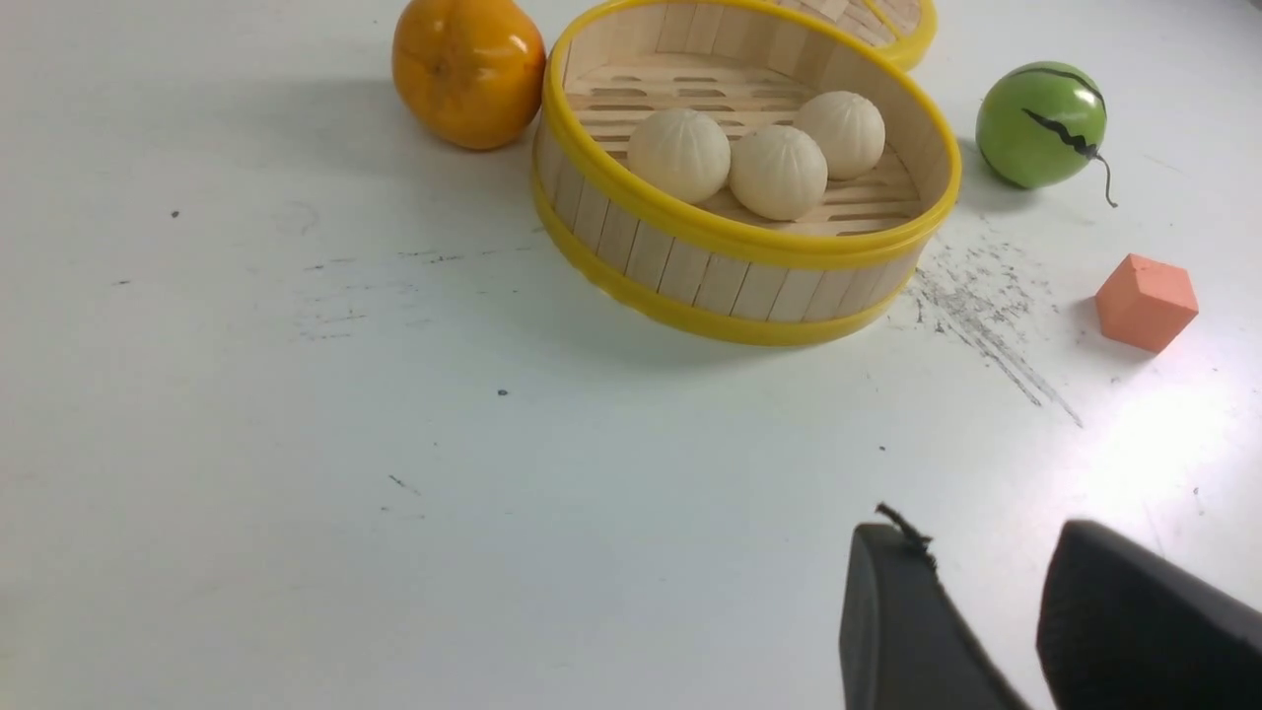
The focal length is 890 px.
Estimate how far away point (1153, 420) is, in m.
0.485
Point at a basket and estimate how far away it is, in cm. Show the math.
Location: (730, 242)
Opposite edges: (542, 111), (935, 230)
Apparent size = √((935 − 542)² + (230 − 111)²) = 411 px
Real size ≈ 19.6 cm
Depth = focal length × real size / apparent size = 890 × 19.6 / 411 = 42.4 cm
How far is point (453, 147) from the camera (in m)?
0.491
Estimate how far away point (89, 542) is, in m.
0.306
